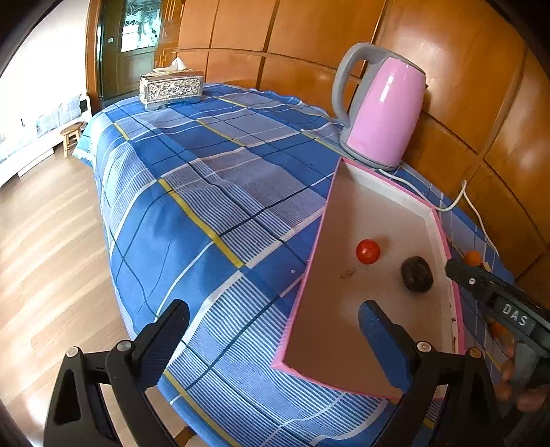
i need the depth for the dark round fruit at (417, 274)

about 0.184 meters

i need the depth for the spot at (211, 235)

about 0.193 meters

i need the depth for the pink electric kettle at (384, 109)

about 0.292 meters

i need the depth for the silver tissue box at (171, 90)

about 0.396 meters

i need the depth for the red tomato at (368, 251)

about 0.192 meters

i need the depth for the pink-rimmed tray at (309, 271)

about 0.153 meters

